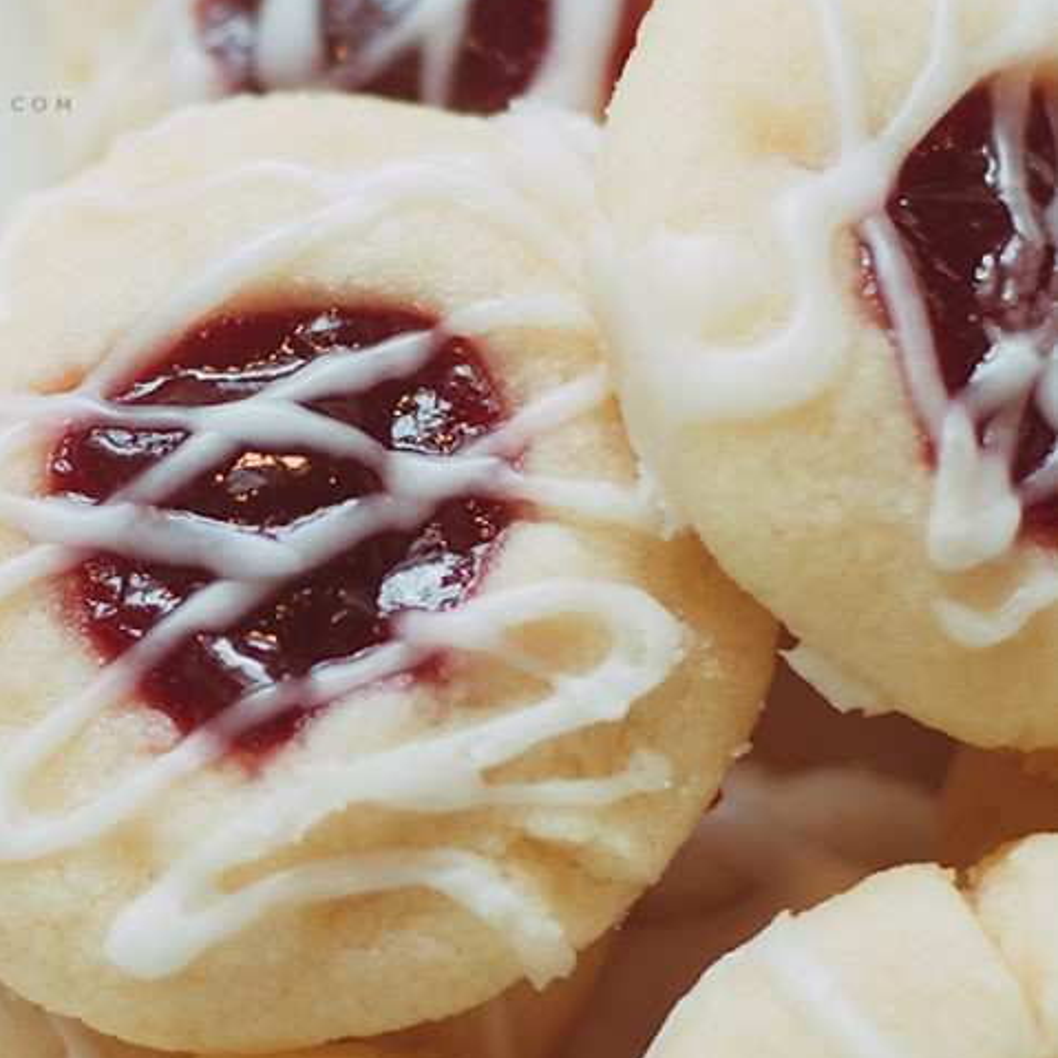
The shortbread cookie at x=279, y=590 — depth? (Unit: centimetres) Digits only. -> 18.3
